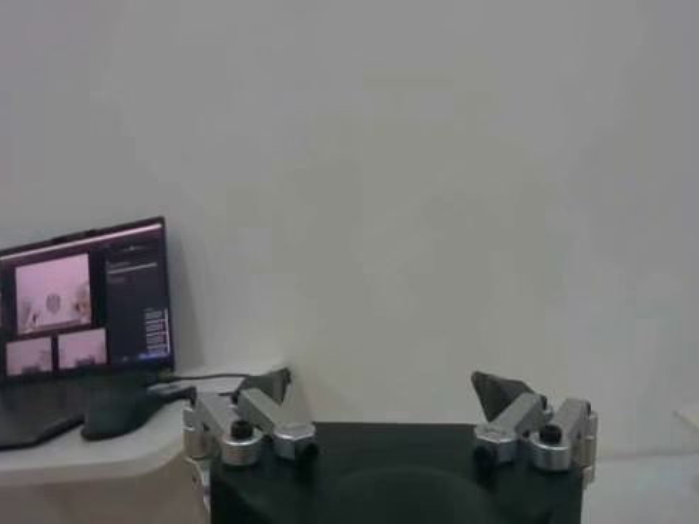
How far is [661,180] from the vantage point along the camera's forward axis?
61.6 cm

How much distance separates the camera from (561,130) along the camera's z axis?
2.122 feet

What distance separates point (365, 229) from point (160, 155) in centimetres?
37.7

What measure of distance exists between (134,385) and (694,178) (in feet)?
2.682

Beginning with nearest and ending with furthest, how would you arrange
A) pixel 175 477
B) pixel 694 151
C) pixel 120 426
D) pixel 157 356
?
pixel 120 426
pixel 694 151
pixel 157 356
pixel 175 477

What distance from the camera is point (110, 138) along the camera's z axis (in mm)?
822

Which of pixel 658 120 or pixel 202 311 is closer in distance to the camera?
pixel 658 120

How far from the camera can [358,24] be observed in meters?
0.713

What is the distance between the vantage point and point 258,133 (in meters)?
0.757

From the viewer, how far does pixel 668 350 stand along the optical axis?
24.41 inches

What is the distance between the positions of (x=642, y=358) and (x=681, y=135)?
1.001 ft

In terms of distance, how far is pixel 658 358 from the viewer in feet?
2.044

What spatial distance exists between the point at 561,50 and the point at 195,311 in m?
0.689

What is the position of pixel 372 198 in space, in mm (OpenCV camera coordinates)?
(35, -96, 715)

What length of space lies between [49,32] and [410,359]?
0.847m

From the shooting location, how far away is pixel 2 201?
880mm

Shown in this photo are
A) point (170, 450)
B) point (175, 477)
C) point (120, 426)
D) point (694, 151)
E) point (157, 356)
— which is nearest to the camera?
point (170, 450)

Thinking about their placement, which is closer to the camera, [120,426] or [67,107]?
[120,426]

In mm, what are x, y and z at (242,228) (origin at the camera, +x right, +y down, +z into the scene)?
(-173, -54, 769)

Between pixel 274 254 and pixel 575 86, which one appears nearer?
pixel 575 86

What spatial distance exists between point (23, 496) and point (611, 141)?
118.7 centimetres

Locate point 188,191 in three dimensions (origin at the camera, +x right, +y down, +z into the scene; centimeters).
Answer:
(-26.8, -11.7, 79.0)

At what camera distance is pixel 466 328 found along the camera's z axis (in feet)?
2.251
